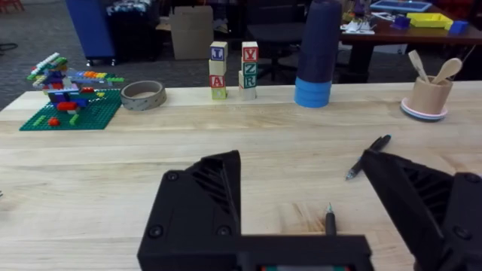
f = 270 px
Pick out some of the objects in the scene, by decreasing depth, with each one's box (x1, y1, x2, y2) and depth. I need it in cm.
1. cardboard box: [169, 6, 214, 59], 306.0 cm
2. black office chair: [247, 0, 305, 84], 231.6 cm
3. yellow plastic tray: [407, 13, 453, 29], 147.4 cm
4. tape roll: [120, 81, 166, 111], 62.4 cm
5. wooden letter block: [212, 87, 227, 99], 60.5 cm
6. green lego baseplate: [20, 89, 121, 131], 59.5 cm
7. wooden letter block: [209, 75, 225, 88], 58.8 cm
8. wooden letter block: [209, 59, 227, 75], 56.9 cm
9. colorful lego model: [239, 41, 259, 100], 56.8 cm
10. wooden letter block: [243, 62, 258, 76], 56.1 cm
11. colorful lego model: [20, 53, 124, 131], 55.5 cm
12. colorful lego model: [209, 41, 227, 99], 54.2 cm
13. wooden letter block: [210, 41, 227, 61], 54.2 cm
14. wooden letter block: [242, 41, 258, 62], 53.7 cm
15. round coaster: [401, 98, 448, 121], 52.3 cm
16. wooden spoon: [408, 50, 430, 84], 51.8 cm
17. wooden cup: [407, 77, 453, 114], 51.1 cm
18. black pen: [346, 135, 391, 181], 46.3 cm
19. wooden spoon: [432, 58, 462, 84], 46.1 cm
20. black pen: [325, 203, 337, 236], 33.0 cm

